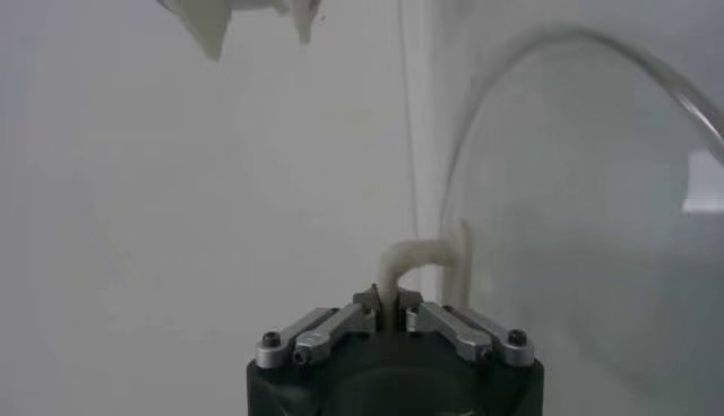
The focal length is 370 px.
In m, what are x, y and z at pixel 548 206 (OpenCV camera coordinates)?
(0.101, -0.002, 0.204)

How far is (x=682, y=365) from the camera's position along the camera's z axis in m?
0.127

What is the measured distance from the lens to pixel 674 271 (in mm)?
127

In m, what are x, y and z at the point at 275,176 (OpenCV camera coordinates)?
(-0.141, -0.052, 0.592)

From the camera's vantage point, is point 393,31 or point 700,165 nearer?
point 700,165

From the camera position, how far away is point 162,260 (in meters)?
0.584

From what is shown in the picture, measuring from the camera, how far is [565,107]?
0.182m

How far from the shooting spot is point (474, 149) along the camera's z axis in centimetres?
30.8

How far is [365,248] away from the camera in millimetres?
605

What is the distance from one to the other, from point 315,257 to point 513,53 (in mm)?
444

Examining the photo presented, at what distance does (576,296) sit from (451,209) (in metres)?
0.207

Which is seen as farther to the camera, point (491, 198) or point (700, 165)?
point (491, 198)

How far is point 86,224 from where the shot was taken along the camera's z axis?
1.880 ft

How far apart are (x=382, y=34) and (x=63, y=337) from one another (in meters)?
0.686

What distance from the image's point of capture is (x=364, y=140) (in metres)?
0.597

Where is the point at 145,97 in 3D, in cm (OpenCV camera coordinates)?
(-33.9, -17.3, 57.3)

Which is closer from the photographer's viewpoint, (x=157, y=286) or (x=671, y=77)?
(x=671, y=77)

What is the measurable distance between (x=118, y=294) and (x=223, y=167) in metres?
0.259

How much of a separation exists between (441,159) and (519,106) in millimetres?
186

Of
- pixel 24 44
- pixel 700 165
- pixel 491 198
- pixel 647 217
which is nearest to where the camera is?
pixel 700 165

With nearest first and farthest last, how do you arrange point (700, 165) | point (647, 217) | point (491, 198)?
1. point (700, 165)
2. point (647, 217)
3. point (491, 198)

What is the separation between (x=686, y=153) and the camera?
4.70 inches

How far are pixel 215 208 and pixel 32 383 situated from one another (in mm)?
390
